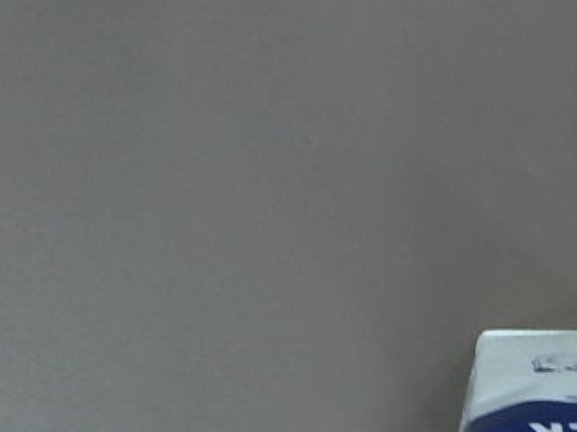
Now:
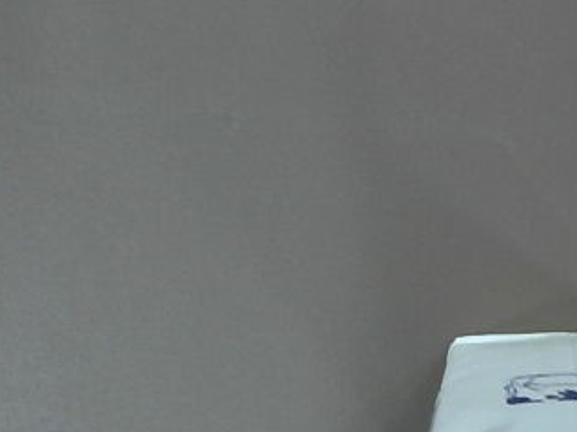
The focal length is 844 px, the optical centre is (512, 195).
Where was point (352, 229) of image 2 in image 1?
[404, 236]
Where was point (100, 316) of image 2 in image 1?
[188, 299]
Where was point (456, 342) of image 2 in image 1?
[484, 334]
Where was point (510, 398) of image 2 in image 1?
[537, 368]
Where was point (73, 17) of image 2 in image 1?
[186, 51]
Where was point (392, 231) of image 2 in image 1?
[437, 239]
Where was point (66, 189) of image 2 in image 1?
[168, 191]
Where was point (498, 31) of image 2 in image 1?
[532, 81]
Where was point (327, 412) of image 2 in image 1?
[372, 389]
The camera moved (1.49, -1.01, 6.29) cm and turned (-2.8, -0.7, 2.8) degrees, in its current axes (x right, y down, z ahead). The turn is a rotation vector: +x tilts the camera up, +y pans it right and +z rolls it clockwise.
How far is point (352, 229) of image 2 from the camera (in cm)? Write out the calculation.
Same point in image 1: (404, 236)
Lens distortion: small
Corrected for the turn = (404, 236) rotated by (2.8, 0.7, -2.8) degrees = (416, 200)
Parallax in x = 416 - 352 = 64 px
Pixels from centre = 416 - 512 = -96 px
Depth = (focal length · move right - pixels from centre · move ahead) / parallax = (844 · 1.49 - (-96) · 6.29) / 64 = (1257.56 - (-603.84)) / 64 = 1861.4 / 64 = 29.1 cm
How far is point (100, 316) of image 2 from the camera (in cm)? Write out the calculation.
Same point in image 1: (188, 299)
Lens distortion: small
Corrected for the turn = (188, 299) rotated by (2.8, 0.7, -2.8) degrees = (206, 272)
Parallax in x = 206 - 100 = 106 px
Pixels from centre = 206 - 512 = -306 px
Depth = (focal length · move right - pixels from centre · move ahead) / parallax = (844 · 1.49 - (-306) · 6.29) / 106 = (1257.56 - (-1924.74)) / 106 = 3182.3 / 106 = 30.0 cm
